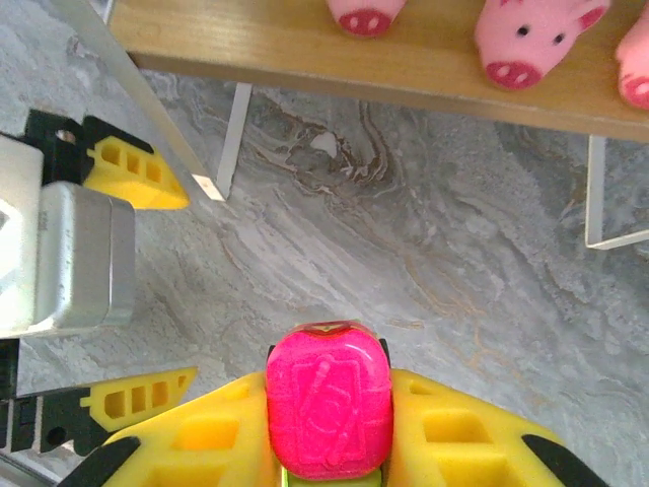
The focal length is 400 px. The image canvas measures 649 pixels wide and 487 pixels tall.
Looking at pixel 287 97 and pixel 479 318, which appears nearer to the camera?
pixel 479 318

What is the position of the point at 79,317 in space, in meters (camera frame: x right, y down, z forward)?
(-0.067, 0.020, 0.106)

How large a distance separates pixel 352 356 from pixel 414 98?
0.345ft

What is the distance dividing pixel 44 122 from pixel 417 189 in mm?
233

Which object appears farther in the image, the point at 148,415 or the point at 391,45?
the point at 148,415

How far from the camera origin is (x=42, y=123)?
166 millimetres

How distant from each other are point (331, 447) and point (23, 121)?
1.176 feet

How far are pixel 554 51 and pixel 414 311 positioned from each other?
19.6cm

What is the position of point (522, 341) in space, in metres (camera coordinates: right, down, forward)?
(0.141, 0.070, 0.282)

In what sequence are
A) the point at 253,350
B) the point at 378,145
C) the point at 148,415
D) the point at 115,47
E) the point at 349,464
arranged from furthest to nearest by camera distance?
the point at 378,145 → the point at 253,350 → the point at 148,415 → the point at 115,47 → the point at 349,464

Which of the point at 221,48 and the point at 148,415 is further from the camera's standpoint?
the point at 148,415

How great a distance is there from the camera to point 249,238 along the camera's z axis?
0.292m

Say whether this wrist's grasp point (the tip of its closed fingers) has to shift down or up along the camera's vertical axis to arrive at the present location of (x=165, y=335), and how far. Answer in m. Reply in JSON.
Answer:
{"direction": "down", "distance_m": 0.029}

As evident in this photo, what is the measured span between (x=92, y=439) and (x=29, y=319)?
0.271 feet

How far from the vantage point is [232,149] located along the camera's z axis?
0.996 ft

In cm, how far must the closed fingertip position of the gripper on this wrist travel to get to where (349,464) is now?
2.2

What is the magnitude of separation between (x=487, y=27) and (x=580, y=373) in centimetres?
25.6

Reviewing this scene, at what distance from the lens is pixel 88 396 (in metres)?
0.159

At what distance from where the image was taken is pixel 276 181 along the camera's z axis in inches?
11.84

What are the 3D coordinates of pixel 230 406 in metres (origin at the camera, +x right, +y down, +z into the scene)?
(-0.018, 0.031, 0.075)

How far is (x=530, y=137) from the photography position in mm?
311

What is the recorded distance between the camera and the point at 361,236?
29.4 cm

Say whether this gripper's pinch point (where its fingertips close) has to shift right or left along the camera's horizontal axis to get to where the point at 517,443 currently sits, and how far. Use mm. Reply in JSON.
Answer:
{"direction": "right", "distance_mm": 28}

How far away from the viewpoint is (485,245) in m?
0.295

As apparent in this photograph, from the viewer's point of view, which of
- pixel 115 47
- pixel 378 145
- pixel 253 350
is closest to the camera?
pixel 115 47

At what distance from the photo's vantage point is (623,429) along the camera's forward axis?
27.2 centimetres

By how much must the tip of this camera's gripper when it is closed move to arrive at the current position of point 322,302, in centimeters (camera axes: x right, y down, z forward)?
(-0.3, 0.7, 19.1)
